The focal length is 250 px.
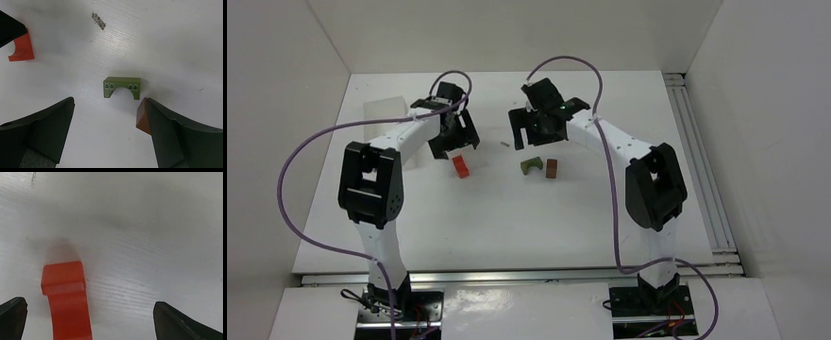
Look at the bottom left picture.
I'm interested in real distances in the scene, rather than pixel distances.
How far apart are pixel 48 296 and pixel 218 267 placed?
143 mm

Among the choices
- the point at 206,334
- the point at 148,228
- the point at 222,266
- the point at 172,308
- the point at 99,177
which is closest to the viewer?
the point at 206,334

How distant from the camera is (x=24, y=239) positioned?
175mm

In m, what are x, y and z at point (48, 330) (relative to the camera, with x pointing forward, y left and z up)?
(0.209, 0.055, -0.066)

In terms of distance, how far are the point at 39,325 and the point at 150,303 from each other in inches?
3.87

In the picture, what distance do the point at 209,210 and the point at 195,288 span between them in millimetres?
67

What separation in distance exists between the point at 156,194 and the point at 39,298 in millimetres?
119

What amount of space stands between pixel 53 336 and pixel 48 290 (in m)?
0.043

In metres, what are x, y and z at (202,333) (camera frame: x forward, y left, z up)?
(0.092, -0.034, -0.029)

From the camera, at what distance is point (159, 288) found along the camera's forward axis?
212 mm

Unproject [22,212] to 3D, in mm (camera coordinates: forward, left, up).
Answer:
(168, 60, 29)

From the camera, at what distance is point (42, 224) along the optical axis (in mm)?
173

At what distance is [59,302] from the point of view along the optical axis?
0.187m

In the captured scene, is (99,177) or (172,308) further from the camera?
(99,177)

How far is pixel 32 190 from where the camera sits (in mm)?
164

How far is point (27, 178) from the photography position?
16.0 cm

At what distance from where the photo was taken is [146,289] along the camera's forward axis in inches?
8.28

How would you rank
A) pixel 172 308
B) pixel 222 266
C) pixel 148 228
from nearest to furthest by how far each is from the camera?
pixel 172 308 < pixel 148 228 < pixel 222 266

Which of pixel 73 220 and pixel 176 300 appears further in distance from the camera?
pixel 176 300

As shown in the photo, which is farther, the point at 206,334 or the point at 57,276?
the point at 57,276

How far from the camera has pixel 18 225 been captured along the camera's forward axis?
0.560 feet

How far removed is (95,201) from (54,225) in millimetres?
33

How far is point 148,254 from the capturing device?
0.197 m
